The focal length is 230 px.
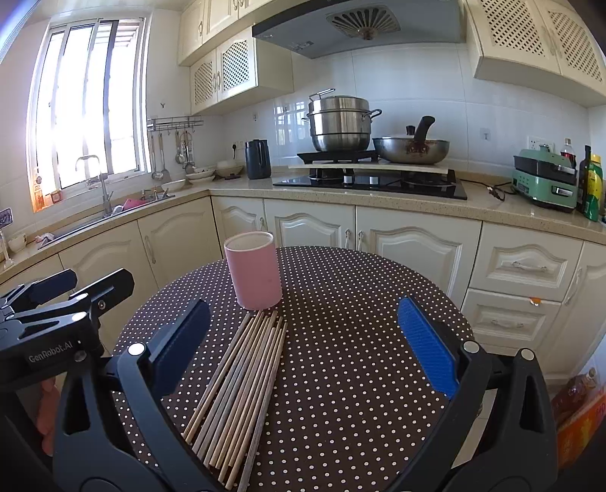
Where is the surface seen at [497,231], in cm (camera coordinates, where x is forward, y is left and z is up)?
(49.1, -54.0, 0.4)

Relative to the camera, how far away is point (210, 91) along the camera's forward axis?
1.292m

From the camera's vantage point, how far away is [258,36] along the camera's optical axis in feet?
2.547

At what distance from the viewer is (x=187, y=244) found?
3.610 ft

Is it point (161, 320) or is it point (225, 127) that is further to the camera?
point (225, 127)

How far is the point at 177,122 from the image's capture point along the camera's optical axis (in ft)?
4.606

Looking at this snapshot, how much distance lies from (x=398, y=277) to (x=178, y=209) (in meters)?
1.028

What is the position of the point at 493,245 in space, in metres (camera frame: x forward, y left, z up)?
(0.510, -0.540, -0.035)

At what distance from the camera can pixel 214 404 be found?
19.5cm

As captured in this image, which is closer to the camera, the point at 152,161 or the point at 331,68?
the point at 331,68

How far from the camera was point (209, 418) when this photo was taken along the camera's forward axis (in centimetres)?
17.5

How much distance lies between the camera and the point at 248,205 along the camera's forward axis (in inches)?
40.39

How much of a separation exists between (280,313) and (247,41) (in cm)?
143.2

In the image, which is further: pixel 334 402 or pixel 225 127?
pixel 225 127

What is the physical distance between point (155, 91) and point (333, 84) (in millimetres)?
1250

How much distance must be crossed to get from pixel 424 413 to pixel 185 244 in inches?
46.93

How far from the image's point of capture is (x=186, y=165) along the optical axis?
1.547 meters

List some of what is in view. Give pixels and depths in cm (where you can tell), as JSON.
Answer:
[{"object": "green appliance", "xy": [546, 182]}, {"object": "pink cup", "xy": [254, 275], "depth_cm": 34.3}, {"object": "round dotted table", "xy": [359, 321], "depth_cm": 32.3}]
